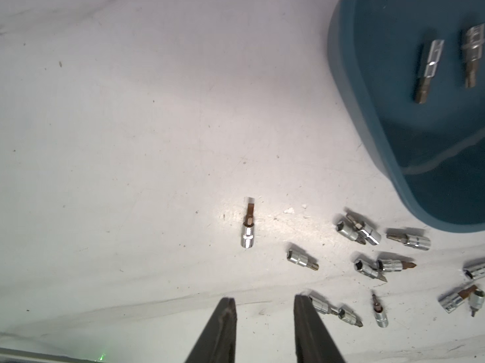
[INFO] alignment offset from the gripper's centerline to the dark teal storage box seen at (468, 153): Right: 16.2 cm, up: 2.9 cm
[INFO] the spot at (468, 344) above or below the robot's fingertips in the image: Below
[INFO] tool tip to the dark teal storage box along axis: 9.2 cm
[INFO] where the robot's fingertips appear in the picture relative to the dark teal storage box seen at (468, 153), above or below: Below
